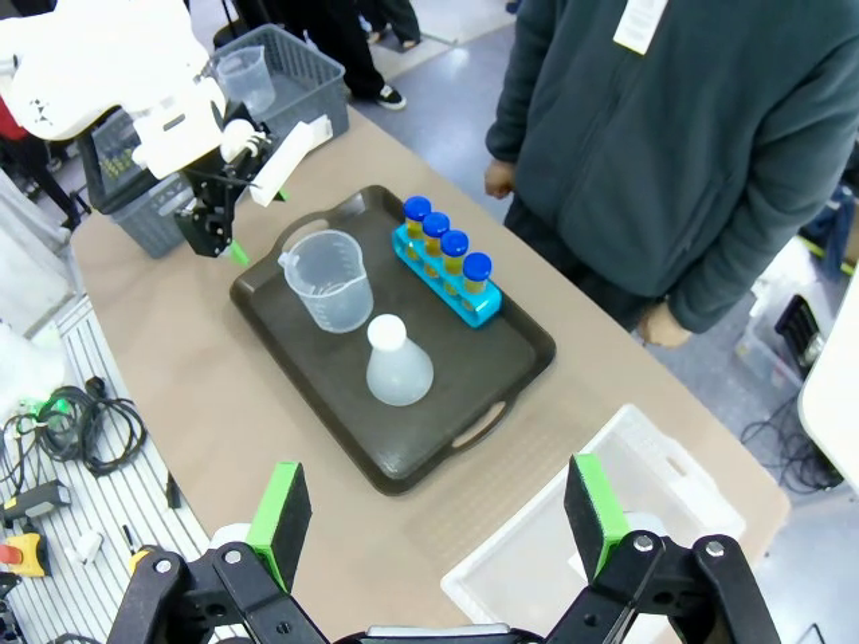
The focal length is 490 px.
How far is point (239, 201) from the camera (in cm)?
77.5
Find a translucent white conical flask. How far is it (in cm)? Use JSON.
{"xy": [400, 365], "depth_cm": 53.3}
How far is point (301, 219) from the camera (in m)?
0.700
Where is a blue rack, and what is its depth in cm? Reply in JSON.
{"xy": [475, 309], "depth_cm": 60.2}
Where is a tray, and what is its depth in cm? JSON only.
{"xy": [485, 365], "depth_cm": 62.0}
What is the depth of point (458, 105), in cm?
212.7
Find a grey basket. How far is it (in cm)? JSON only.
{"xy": [305, 77], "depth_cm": 84.5}
